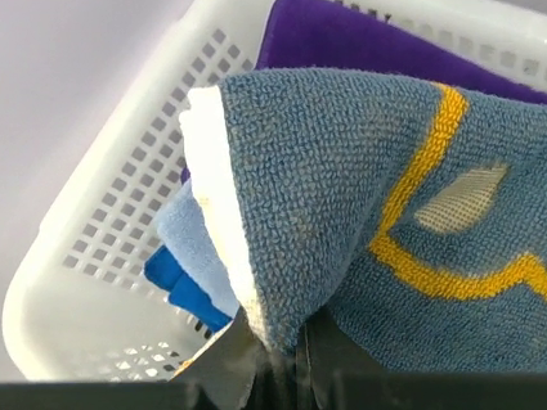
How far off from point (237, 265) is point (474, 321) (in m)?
0.081

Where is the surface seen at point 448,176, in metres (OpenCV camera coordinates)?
(0.047, -0.008, 0.134)

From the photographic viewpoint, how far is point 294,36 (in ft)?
0.887

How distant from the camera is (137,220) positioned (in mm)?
303

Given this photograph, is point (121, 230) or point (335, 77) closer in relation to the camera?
point (335, 77)

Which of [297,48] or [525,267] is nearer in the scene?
[525,267]

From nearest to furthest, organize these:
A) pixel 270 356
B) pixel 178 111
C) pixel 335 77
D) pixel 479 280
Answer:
pixel 270 356, pixel 335 77, pixel 479 280, pixel 178 111

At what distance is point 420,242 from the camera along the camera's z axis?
0.144m

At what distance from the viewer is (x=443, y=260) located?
5.71 inches

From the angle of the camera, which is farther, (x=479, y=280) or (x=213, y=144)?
(x=479, y=280)

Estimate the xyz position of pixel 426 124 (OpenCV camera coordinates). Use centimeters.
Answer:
(3.8, -2.0, 12.5)

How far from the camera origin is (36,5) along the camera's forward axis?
0.242 m

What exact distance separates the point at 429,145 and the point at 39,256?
0.229 meters

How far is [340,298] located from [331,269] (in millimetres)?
32

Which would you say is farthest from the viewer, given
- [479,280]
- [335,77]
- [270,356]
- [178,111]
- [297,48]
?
[178,111]

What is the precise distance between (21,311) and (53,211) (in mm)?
57

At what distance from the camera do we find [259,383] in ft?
0.254

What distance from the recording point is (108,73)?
28.7 cm

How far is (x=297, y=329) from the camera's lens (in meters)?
0.104

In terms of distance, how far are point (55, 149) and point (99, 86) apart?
42mm

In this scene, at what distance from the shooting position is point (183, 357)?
0.319 meters

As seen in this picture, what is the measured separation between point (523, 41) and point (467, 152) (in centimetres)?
11.5

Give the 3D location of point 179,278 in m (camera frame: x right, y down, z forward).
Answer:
(-0.058, 0.045, 0.311)
